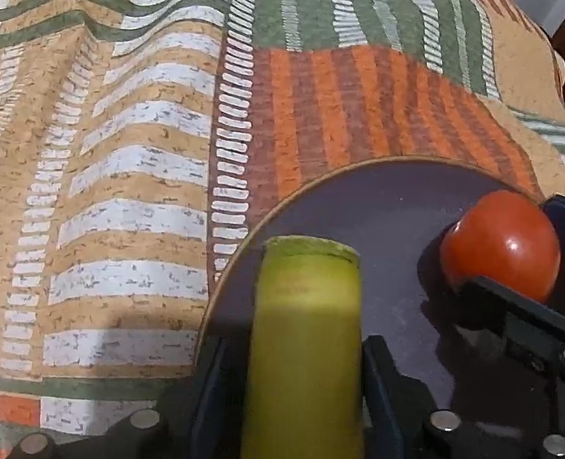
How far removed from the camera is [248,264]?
0.137 meters

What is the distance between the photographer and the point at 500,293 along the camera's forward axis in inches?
4.23

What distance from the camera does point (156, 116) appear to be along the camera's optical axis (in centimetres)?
15.6

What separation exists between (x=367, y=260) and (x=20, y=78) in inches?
8.11

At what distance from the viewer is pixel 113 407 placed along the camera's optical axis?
0.110 meters

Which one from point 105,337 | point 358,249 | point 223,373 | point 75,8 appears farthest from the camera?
point 75,8

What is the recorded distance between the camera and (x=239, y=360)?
12.2 cm

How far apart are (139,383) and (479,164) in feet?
0.655

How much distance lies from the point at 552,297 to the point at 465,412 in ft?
0.237

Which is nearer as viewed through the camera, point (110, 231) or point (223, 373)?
point (223, 373)

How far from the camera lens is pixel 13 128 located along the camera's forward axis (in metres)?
0.154

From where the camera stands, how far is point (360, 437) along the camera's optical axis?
9.2 cm

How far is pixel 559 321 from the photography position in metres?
0.089

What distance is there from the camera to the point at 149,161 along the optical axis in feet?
0.489

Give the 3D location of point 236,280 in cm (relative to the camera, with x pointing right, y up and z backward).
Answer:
(-1.6, -1.8, -13.4)

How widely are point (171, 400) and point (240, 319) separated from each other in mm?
47

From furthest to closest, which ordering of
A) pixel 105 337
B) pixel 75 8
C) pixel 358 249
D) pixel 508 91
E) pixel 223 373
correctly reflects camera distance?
pixel 508 91 → pixel 75 8 → pixel 358 249 → pixel 105 337 → pixel 223 373

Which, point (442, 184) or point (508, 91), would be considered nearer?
point (442, 184)

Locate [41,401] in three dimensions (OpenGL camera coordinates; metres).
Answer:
(-0.093, -0.064, -0.116)

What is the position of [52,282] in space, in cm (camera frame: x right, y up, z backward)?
(-9.4, -2.0, -13.6)

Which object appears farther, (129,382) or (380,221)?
(380,221)

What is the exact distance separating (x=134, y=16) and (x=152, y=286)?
0.180 meters

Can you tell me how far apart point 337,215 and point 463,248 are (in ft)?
0.166
